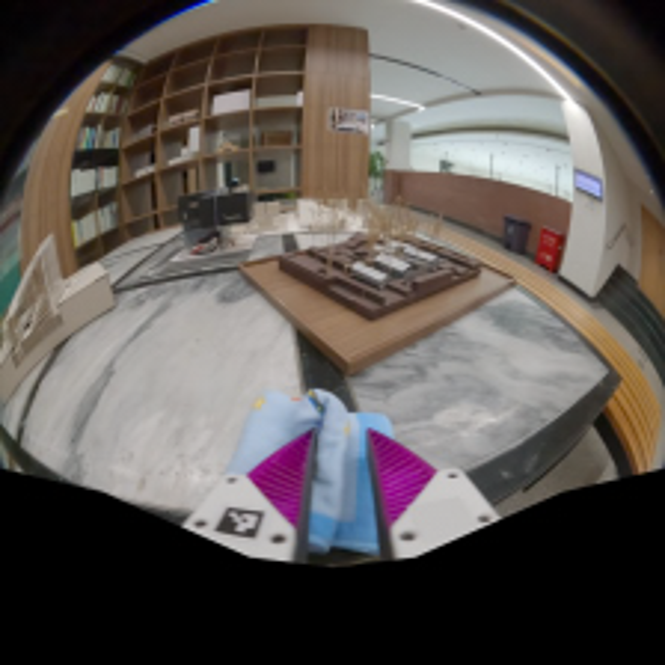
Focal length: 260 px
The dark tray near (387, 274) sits 45.5 cm from the camera.
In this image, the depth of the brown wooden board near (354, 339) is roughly 34.5 cm.
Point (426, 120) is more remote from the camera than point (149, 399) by 464.0 cm.
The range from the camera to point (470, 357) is 32.4 cm.
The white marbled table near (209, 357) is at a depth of 31.8 cm.
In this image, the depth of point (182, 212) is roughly 73.7 cm.
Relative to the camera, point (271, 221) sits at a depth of 109.3 cm.
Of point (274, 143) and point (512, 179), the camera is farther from point (512, 179).
